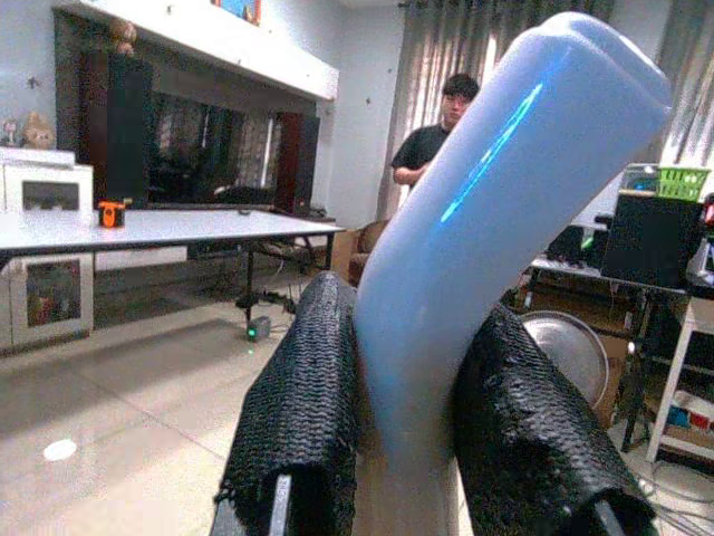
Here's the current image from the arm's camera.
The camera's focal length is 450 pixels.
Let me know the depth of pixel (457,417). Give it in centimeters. Approximately 7.4 cm.
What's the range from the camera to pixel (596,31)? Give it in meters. Approximately 0.065 m.
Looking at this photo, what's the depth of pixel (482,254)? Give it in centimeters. Approximately 6.7 cm.
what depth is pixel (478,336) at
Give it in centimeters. Approximately 7.7 cm.
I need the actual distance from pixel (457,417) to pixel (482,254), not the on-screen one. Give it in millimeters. Approximately 28 mm.
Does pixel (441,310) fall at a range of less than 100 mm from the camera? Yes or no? Yes.
